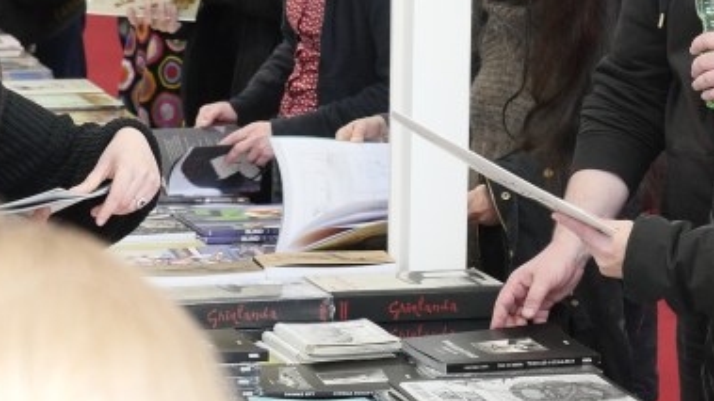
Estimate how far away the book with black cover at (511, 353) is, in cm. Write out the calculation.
Opposite edges: (408, 358), (582, 344)
Real size: about 24.7 cm
Apparent size = sqrt((582 - 408)^2 + (358 - 344)^2) = 175 px
Focal length: about 2170 px
Depth = focal length * real size / apparent size = 2170 * 24.7 / 175 = 306.3 cm
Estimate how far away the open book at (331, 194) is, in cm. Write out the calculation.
Opposite edges: (281, 192), (390, 192)
Real size: about 18.5 cm
Apparent size = 390 - 281 = 109 px
Depth = focal length * real size / apparent size = 2170 * 18.5 / 109 = 368.3 cm
